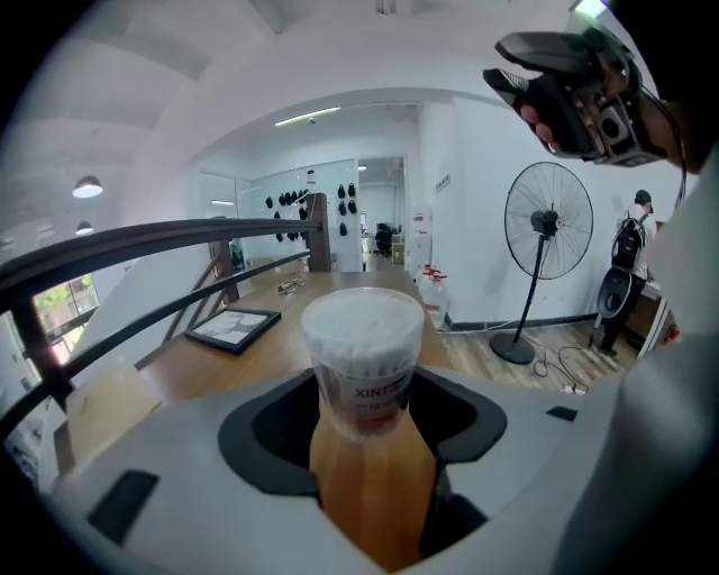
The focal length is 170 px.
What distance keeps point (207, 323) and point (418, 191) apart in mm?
3318

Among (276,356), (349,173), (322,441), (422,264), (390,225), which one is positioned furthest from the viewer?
(390,225)

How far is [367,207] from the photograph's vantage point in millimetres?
5678

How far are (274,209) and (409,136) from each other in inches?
120.78

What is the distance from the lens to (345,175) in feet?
9.475

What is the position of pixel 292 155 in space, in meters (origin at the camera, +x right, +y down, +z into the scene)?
(-1.393, -2.677, 2.818)

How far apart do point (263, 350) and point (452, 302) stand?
1646 mm

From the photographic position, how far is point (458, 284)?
138.5 cm

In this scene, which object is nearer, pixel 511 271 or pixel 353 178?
pixel 511 271

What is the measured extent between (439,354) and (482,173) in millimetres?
1512

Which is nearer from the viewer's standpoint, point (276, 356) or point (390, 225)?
point (276, 356)

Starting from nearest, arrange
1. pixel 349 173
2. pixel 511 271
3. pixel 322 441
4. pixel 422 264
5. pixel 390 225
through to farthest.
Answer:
pixel 322 441 < pixel 511 271 < pixel 422 264 < pixel 349 173 < pixel 390 225

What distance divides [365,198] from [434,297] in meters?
5.197

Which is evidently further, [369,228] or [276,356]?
[369,228]

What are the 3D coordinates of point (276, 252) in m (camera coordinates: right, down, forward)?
(-1.895, -0.782, 3.561)

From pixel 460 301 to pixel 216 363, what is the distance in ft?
5.326

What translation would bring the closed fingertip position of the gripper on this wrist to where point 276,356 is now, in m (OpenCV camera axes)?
(-0.155, 0.069, 0.157)

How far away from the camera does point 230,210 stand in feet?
9.797

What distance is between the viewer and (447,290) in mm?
1662

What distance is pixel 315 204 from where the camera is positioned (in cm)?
134.5

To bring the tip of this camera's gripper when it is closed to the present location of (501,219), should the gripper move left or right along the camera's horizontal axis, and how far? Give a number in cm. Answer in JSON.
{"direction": "right", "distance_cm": 113.2}

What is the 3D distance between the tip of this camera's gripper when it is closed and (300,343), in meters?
0.237

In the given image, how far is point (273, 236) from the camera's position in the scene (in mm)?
3458

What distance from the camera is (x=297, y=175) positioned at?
9.800 ft

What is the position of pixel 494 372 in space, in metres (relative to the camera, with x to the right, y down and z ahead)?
(0.973, 0.625, 0.974)

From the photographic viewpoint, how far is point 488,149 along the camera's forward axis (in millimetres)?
946

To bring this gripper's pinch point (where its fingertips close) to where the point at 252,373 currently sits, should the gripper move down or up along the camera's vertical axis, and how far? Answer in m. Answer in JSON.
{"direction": "down", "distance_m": 0.085}
